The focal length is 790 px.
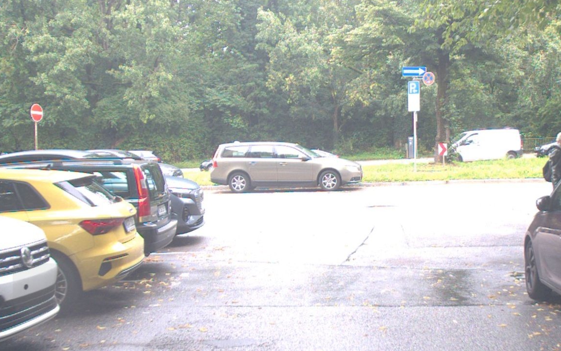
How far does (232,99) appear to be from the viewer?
6192 centimetres

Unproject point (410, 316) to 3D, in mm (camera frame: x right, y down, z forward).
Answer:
(1231, 1276, 7427)

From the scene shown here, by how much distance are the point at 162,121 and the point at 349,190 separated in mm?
36577

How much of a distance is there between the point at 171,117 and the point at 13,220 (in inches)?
2079

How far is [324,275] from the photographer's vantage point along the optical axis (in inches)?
391

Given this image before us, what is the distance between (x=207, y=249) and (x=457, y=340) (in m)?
6.63

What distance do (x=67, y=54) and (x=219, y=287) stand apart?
4887 centimetres

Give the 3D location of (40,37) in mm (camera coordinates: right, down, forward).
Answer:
(-16926, -9316, 56166)

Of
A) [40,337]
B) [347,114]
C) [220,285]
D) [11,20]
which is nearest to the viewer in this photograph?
[40,337]

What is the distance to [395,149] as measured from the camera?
62.4m

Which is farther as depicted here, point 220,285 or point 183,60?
point 183,60

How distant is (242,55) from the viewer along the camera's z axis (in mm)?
64519

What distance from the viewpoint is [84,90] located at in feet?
191

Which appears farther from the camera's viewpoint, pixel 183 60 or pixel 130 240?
pixel 183 60

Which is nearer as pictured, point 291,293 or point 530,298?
point 530,298

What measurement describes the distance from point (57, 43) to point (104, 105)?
18.1 feet

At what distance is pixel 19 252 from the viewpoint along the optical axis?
6029 millimetres

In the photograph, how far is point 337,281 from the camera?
954 centimetres

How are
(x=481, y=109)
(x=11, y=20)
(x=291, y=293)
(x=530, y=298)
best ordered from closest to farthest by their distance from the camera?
(x=530, y=298), (x=291, y=293), (x=11, y=20), (x=481, y=109)

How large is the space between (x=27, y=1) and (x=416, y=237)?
48.9 metres

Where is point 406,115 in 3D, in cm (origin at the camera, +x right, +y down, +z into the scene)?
(1009, -461, 6235)

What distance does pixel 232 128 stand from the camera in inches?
2479

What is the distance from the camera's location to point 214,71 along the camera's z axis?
2738 inches
